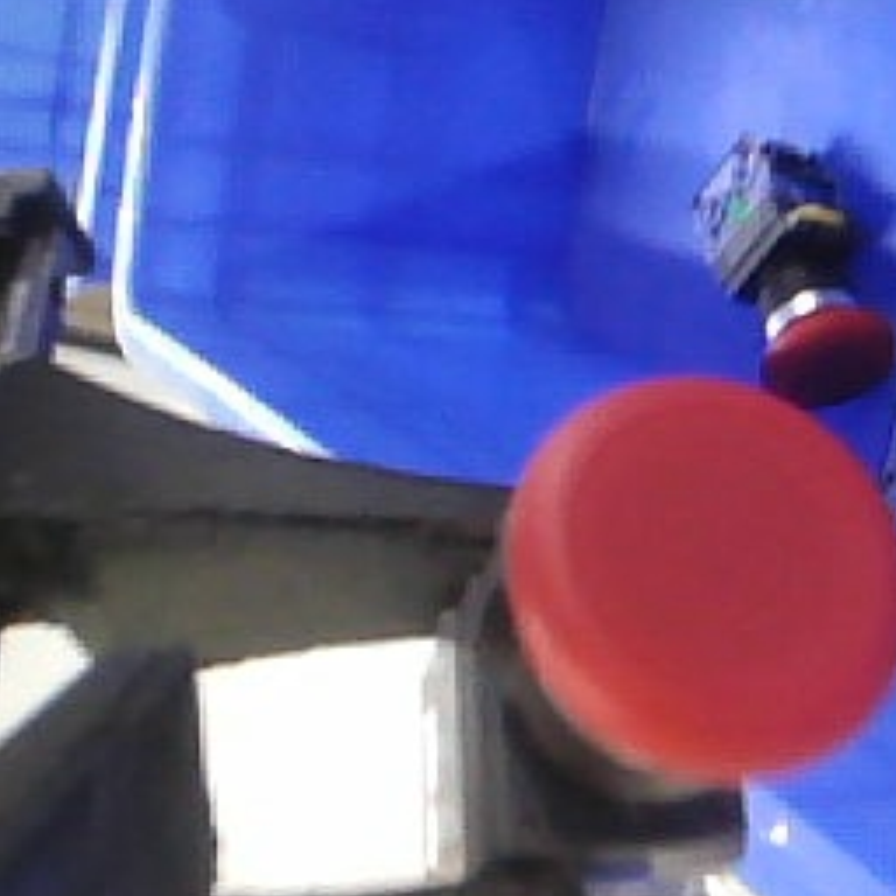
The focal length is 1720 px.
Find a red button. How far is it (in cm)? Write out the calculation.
Location: (701, 551)
Edge pixels: (643, 387), (771, 772)
Size in pixels = sqrt((771 - 643)^2 + (772 - 387)^2) = 406 px
True size: about 3.9 cm
Depth = focal length * true size / size in pixels = 1720 * 3.9 / 406 = 16.5 cm
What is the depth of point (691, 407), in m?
0.169
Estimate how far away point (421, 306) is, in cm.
60.2
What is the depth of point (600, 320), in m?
0.602
